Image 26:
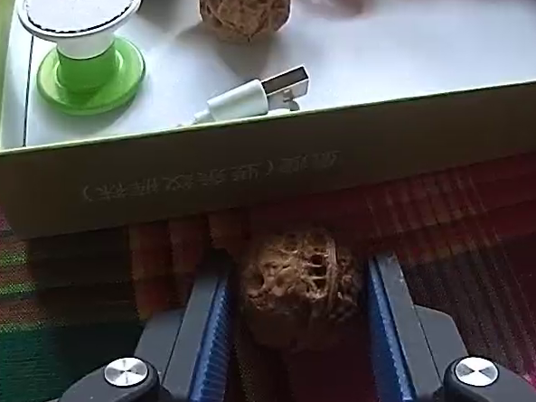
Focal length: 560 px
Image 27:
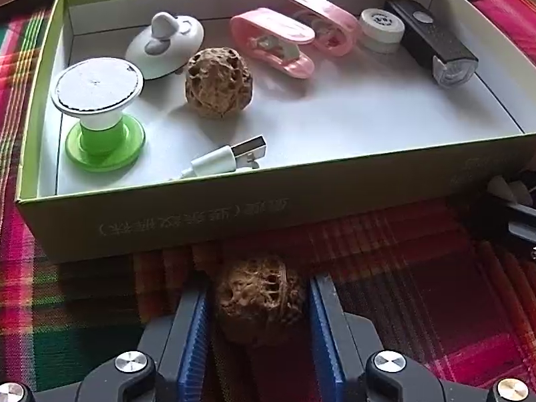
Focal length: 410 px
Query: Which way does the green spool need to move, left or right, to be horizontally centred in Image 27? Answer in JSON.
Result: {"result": "right"}
